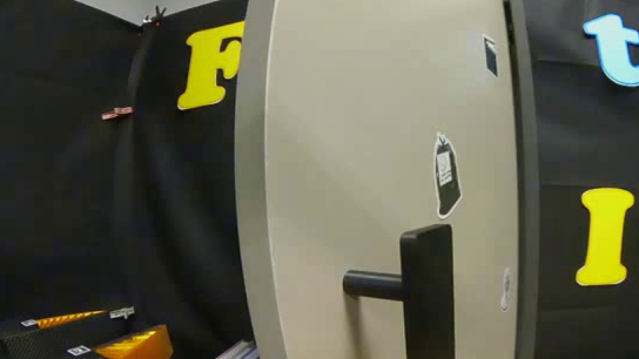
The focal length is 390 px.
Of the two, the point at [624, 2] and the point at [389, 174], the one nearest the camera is the point at [389, 174].
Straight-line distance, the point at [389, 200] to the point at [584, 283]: 93.5 cm.
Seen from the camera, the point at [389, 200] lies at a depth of 16.6 cm.
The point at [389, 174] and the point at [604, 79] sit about 98.6 cm from each other.
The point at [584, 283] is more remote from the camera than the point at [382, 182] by 60.5 cm.
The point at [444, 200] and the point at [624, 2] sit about 117.8 cm from each other.
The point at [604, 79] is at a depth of 76.9 cm.
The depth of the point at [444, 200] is 20.9 cm.
